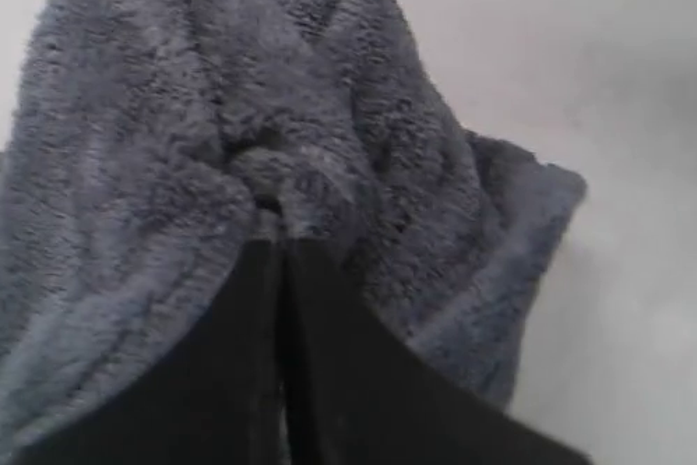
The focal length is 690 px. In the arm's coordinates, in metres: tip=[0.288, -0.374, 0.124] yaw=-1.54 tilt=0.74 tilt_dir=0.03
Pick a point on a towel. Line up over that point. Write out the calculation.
Towel: pixel (210, 111)
Going straight down, the gripper lands at: (281, 367)
Gap right in the image ≈ -0.019 m
Gap up in the image ≈ 0.060 m
Image right, in the arm's axes = (cos(yaw), sin(yaw)) = (cos(-1.54), sin(-1.54)) = (0.031, -1.000)
Image up, in the arm's axes = (-sin(yaw), cos(yaw)) = (1.000, 0.031)
Move = gap right × image right + gap up × image up = -0.019 × (0.031, -1.000) + 0.060 × (1.000, 0.031) = (0.059, 0.021) m
Target = tip + move = (0.288, -0.374) + (0.059, 0.021) = (0.347, -0.353) m
Length of the move = √(0.059² + 0.021²) = 0.063 m
Lined up before moving (within 0.02 m)? 0.063 ≥ 0.02, so no
